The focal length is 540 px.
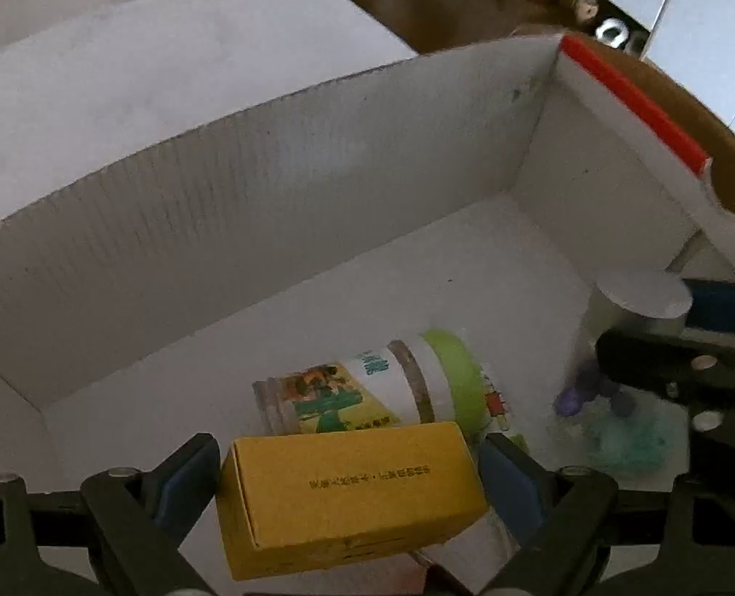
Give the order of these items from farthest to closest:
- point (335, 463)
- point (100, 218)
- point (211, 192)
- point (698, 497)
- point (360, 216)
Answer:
point (360, 216), point (211, 192), point (100, 218), point (335, 463), point (698, 497)

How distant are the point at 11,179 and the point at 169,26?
0.582ft

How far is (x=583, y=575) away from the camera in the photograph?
0.068 metres

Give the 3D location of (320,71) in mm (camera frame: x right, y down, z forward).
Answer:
(-31, -154, 348)

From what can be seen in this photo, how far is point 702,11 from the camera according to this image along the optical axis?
4.298 ft

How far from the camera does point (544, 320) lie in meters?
0.255

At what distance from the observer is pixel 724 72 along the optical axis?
1.352m

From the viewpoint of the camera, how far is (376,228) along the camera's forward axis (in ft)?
0.837

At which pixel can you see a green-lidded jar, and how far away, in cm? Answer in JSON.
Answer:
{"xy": [377, 382], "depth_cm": 18.5}

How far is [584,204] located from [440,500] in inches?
6.91

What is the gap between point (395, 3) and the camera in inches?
70.93

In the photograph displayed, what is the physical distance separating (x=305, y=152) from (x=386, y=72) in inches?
1.62

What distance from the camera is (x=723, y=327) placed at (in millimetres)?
162

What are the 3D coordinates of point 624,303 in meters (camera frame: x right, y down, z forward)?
(0.083, 0.001, 0.162)

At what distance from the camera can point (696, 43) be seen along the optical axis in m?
1.395

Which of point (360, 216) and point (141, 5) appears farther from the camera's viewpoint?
point (141, 5)

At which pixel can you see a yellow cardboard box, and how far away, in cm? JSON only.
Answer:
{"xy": [352, 505], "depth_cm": 12.1}

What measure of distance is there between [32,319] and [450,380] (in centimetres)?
15.2

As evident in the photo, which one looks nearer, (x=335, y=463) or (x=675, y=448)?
(x=335, y=463)

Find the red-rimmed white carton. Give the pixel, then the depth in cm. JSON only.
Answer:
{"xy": [239, 207], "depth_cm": 19.4}
